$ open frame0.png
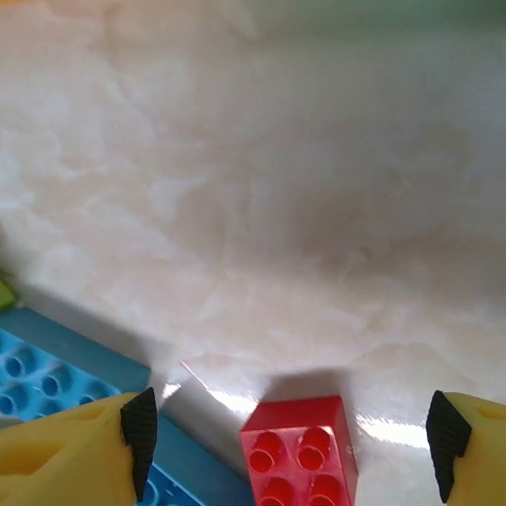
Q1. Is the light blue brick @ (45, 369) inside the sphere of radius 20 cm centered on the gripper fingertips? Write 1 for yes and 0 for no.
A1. 1

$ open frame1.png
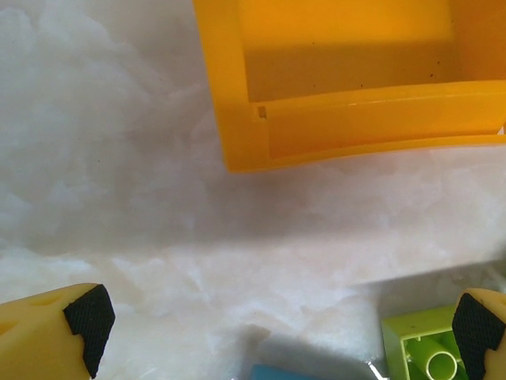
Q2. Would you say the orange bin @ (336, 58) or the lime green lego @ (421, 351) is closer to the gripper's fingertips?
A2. the lime green lego

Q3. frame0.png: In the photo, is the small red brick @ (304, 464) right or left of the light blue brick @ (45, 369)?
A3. right

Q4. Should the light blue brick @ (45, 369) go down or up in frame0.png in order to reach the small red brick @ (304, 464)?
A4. down

